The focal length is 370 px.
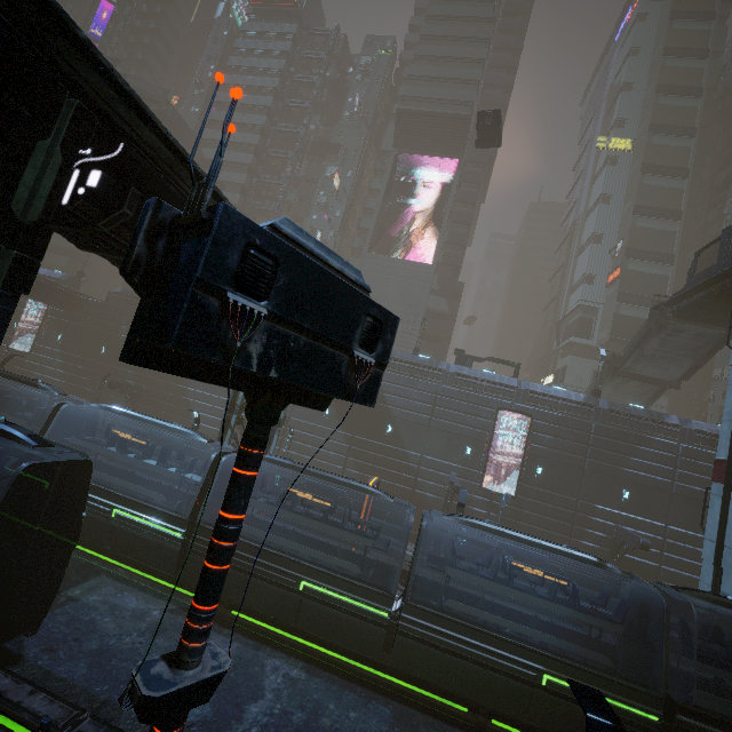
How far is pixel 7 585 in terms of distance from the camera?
352 inches

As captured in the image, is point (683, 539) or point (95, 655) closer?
point (95, 655)

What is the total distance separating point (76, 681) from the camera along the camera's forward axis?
9.98m

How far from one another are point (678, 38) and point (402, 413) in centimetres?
6614

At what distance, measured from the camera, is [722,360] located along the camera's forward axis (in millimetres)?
49500

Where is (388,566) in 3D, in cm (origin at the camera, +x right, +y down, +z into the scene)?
(93, 833, 1518)

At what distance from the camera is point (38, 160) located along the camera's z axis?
6301 millimetres

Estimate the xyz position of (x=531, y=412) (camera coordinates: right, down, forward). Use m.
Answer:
(13.19, 3.70, 29.22)

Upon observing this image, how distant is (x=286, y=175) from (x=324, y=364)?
5293cm

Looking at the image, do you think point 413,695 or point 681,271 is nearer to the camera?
point 413,695

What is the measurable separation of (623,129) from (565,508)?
2163 inches

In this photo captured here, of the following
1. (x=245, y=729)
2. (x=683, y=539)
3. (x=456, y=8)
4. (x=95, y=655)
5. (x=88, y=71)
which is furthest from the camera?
(x=456, y=8)

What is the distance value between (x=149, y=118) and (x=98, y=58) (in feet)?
3.95

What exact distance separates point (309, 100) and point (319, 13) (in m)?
16.6

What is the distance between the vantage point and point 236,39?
5369cm

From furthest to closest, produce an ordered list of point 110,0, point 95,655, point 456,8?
point 110,0, point 456,8, point 95,655

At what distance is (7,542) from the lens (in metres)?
8.70

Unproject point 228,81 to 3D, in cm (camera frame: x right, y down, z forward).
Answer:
(-1980, -4084, 5259)

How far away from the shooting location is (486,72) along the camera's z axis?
51.1 meters

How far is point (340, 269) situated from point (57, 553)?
11.8m

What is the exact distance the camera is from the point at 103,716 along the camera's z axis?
364 inches

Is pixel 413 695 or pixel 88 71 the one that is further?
pixel 413 695

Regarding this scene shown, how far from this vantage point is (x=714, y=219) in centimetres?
5362
